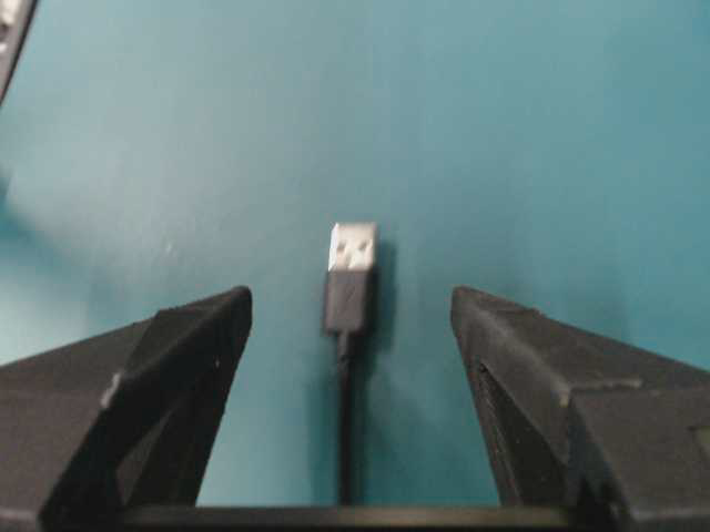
Quick one: the USB at (350,272) nearer the lens than the spot at pixel (415,122)? -> yes
camera to the spot at pixel (627,270) distance pls -> 191 millimetres
Compute the norm of the vector from the spot at pixel (415,122) to the spot at pixel (98,102). -> 116 millimetres
Depth-wise, the spot at pixel (98,102) or the spot at pixel (500,237): which comes first? -> the spot at pixel (500,237)
Is the spot at pixel (404,456) set back farther from the camera than the spot at pixel (181,20)? -> no
Guess how far the spot at pixel (700,205) is from the lens. -> 195 millimetres
Calculate the distance from the spot at pixel (404,456) to the USB at (350,272). -> 50 millimetres
How far do you reckon the spot at pixel (700,205) is from the spot at pixel (627,270)? -> 28 millimetres
